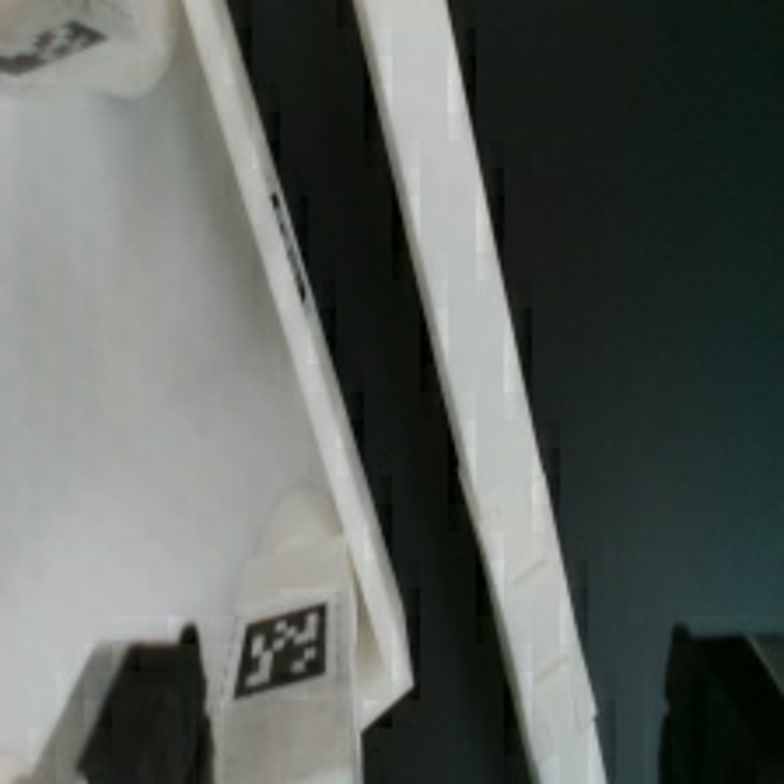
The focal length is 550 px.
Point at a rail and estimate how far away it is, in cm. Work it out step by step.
Location: (491, 421)
Edge pixels: (445, 399), (524, 382)
Size in pixels = sqrt((524 - 445)^2 + (399 - 382)^2) = 81 px
True size ≈ 2.4 cm
Distance from the camera = focal length * true size / size in pixels = 550 * 2.4 / 81 = 16.3 cm
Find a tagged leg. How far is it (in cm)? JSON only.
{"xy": [299, 631], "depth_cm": 13.5}
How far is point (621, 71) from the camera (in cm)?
18.3
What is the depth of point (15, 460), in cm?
17.7
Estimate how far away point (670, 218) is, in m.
0.191
